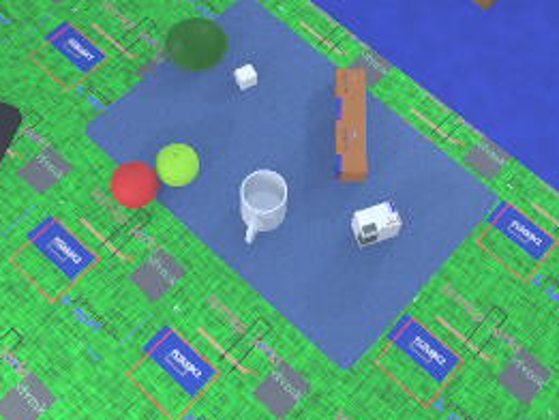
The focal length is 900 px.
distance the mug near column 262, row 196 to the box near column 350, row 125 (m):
0.18
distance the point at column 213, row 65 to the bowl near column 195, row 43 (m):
0.07
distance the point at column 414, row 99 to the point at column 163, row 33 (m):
0.45
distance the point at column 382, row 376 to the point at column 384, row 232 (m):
0.21
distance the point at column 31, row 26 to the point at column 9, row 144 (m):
0.23
